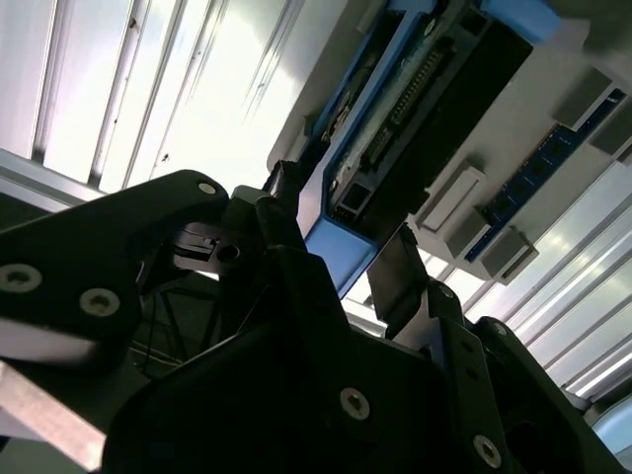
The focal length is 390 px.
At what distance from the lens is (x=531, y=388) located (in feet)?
0.32

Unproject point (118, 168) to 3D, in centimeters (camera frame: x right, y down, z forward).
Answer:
(-14.1, -4.8, 28.0)

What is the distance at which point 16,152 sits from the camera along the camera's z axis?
0.894 feet

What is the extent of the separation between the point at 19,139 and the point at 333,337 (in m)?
0.30

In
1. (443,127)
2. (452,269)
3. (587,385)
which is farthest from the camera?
(587,385)

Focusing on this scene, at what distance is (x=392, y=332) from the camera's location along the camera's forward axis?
0.12m

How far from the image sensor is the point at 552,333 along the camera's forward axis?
0.36 m

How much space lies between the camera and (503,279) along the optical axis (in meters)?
0.29

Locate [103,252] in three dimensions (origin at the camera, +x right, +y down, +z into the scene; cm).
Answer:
(-3.8, 0.3, 7.1)

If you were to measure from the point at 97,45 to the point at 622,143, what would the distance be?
0.33 metres

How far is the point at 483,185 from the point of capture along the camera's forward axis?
0.27 m

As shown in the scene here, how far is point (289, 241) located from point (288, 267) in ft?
0.05

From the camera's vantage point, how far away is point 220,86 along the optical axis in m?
0.25

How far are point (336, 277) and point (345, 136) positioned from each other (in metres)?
0.05

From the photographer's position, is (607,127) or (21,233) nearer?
(21,233)

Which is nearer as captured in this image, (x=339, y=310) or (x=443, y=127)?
(x=339, y=310)

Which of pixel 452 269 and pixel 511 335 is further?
pixel 452 269

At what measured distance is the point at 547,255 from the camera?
1.042 ft

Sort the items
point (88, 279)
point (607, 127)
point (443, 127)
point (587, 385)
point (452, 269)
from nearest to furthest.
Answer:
point (88, 279) < point (443, 127) < point (607, 127) < point (452, 269) < point (587, 385)

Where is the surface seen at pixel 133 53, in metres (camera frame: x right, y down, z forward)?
(-0.112, -0.113, 0.241)

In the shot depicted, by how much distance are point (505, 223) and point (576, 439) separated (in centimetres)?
20.1

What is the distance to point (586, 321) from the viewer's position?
13.95 inches

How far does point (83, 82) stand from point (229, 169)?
10.6 cm
